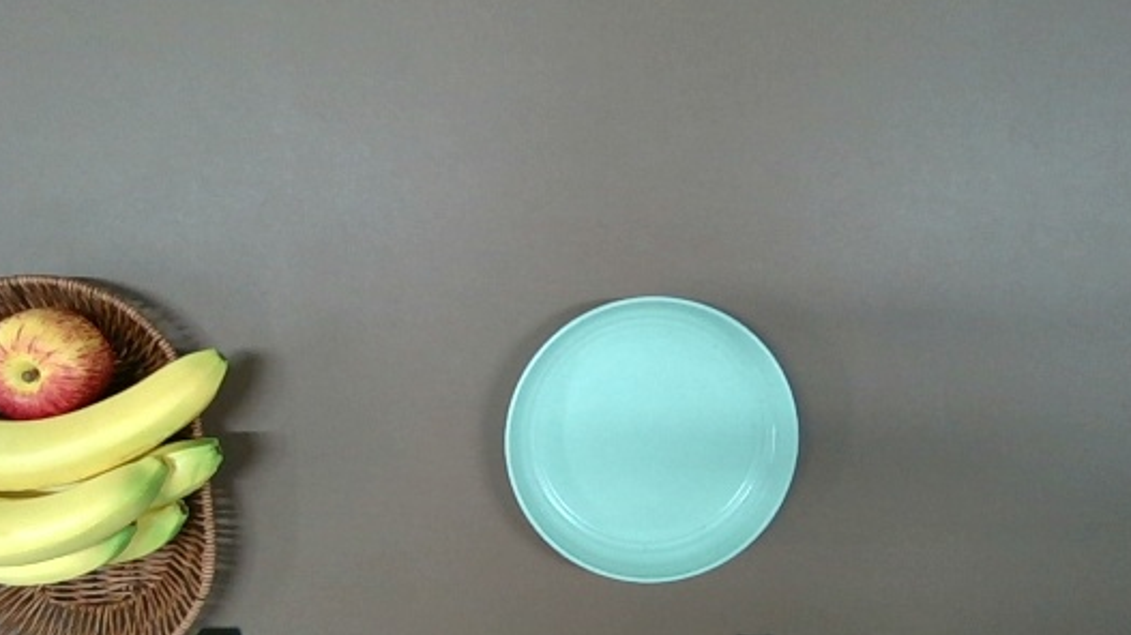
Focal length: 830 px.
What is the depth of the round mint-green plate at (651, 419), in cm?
56.7
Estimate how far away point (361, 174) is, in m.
0.561
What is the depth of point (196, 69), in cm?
55.0
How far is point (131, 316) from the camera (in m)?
0.538
